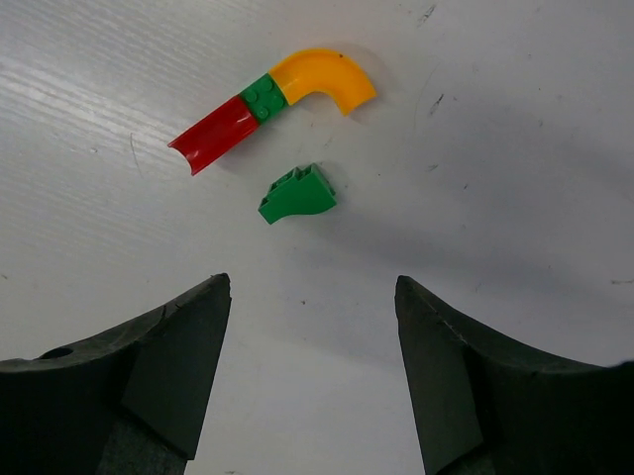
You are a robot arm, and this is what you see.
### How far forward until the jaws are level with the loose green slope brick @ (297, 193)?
To be level with the loose green slope brick @ (297, 193), the gripper must still advance 0.045 meters.

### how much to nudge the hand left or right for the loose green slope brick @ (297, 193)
The arm's lateral step to align the jaws with the loose green slope brick @ (297, 193) is 0.007 meters left.

